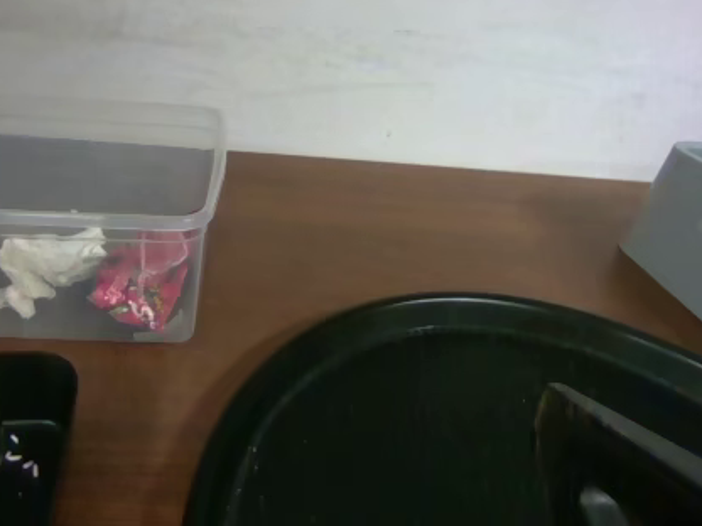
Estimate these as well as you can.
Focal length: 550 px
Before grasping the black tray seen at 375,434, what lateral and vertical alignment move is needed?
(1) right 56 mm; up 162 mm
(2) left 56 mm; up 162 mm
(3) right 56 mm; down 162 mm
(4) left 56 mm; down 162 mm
(3) right 56 mm; down 162 mm
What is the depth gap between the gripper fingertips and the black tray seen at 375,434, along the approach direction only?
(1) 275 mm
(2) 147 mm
(2) 147 mm
